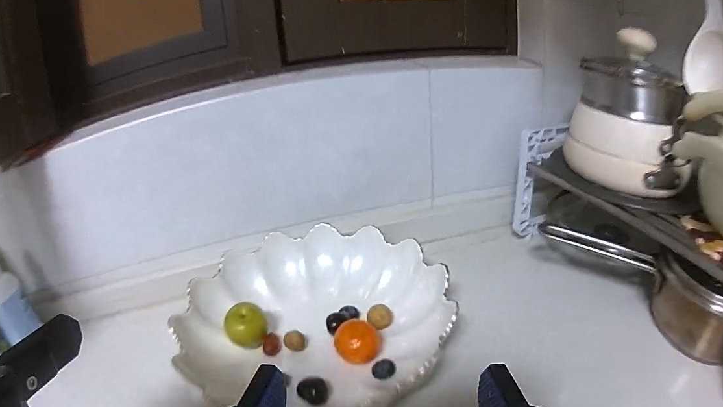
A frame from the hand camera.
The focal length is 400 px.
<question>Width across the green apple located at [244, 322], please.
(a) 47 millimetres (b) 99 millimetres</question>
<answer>(a)</answer>
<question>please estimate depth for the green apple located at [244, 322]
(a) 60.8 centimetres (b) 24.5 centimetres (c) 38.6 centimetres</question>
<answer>(c)</answer>
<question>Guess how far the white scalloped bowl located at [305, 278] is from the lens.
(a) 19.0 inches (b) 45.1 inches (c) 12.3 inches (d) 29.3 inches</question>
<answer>(a)</answer>
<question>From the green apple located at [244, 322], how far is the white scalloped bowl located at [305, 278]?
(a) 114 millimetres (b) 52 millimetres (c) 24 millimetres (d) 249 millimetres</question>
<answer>(a)</answer>
